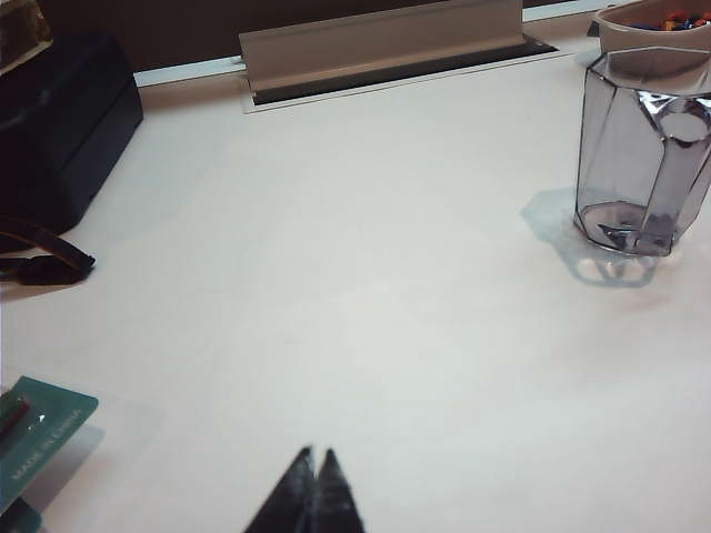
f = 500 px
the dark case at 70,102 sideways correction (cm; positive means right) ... -22.7
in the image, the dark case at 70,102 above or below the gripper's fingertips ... above
